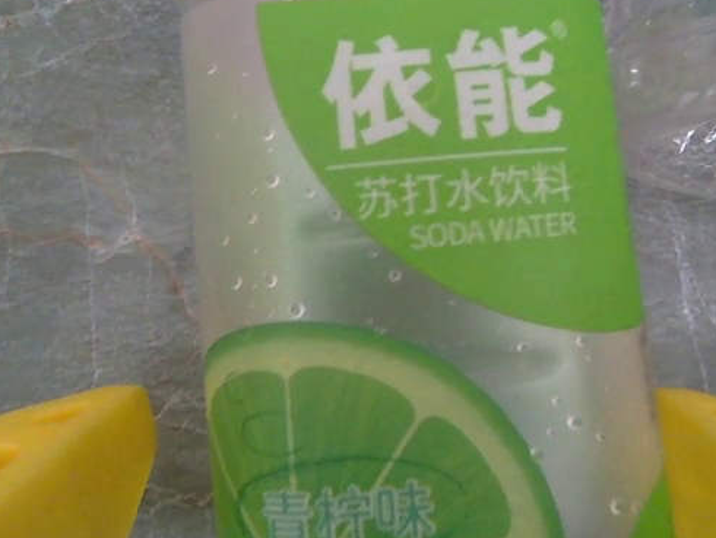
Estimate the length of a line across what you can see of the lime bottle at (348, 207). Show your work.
Actual span ≈ 5.2 cm
Edges: (194, 220), (623, 185)
Span in the image = √((623 − 194)² + (220 − 185)²) = 430 px
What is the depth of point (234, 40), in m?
0.068
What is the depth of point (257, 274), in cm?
6.4
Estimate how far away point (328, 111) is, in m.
0.063
